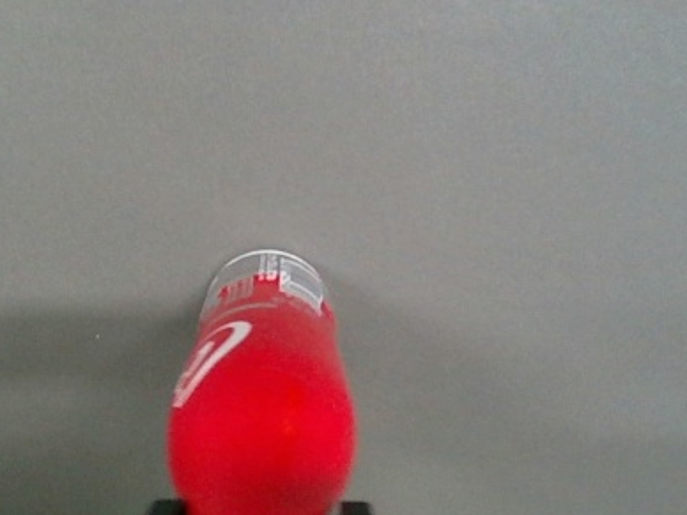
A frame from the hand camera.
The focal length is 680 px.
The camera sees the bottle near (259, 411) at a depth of 0.151 m.
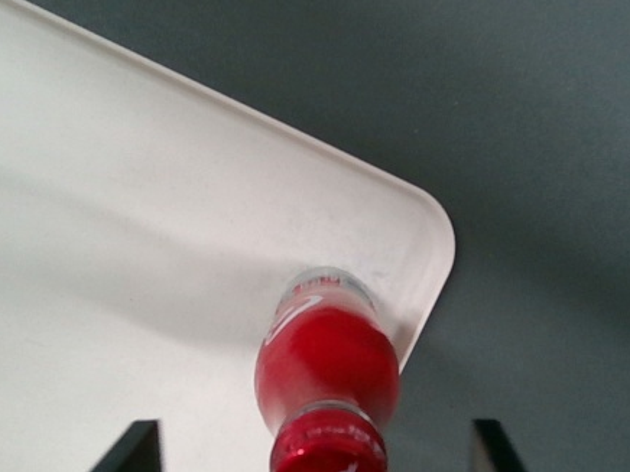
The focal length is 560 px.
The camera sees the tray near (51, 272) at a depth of 0.305 m.
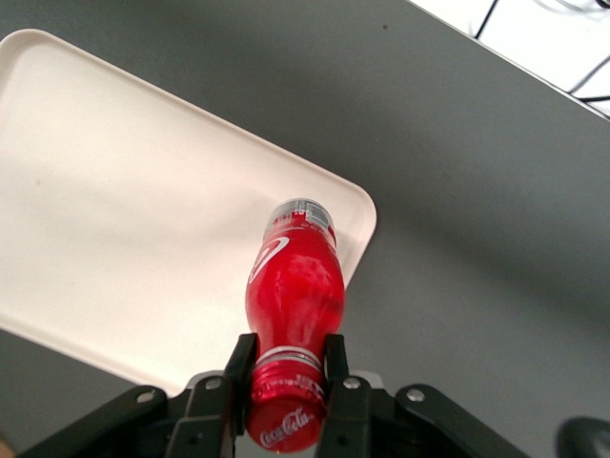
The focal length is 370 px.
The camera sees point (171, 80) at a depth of 0.349 m.
